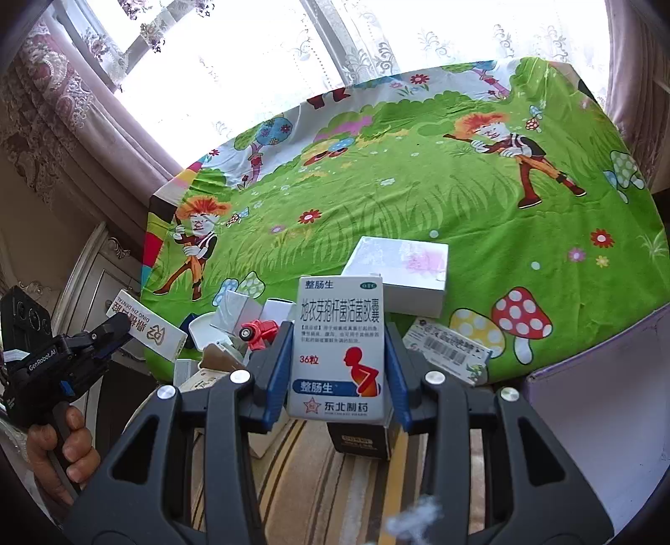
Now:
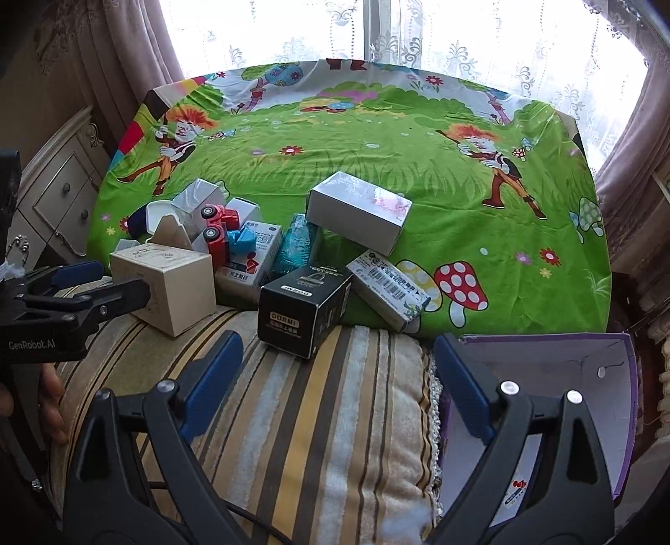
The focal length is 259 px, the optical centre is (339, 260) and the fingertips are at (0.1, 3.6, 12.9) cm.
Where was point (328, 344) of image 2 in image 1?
[400, 442]
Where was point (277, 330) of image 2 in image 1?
[352, 446]
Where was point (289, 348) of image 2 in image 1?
[366, 454]
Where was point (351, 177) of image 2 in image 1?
[377, 240]
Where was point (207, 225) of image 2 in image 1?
[251, 348]
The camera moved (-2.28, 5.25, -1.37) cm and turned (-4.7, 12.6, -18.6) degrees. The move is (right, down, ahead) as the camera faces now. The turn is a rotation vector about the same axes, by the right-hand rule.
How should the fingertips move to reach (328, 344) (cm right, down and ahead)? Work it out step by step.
In image 1: (400, 442)
Lens distortion: too large to triangulate
Depth by eye ≈ 17.2 cm
Right of the camera ≈ -0.8 cm
Down from the camera ≈ 5.8 cm
From the fingertips = (right, down, depth) − fingertips = (-0.8, 5.8, 17.2) − (0.1, 3.6, 12.9) = (-0.9, 2.2, 4.3) cm
Would closing now pinch that exact spot? no
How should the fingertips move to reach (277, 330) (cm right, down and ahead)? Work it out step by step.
In image 1: (352, 446)
Lens distortion: too large to triangulate
Depth by eye ≈ 15.2 cm
Right of the camera ≈ -3.8 cm
Down from the camera ≈ 4.3 cm
From the fingertips = (right, down, depth) − fingertips = (-3.8, 4.3, 15.2) − (0.1, 3.6, 12.9) = (-3.9, 0.7, 2.3) cm
Would closing now pinch that exact spot? no
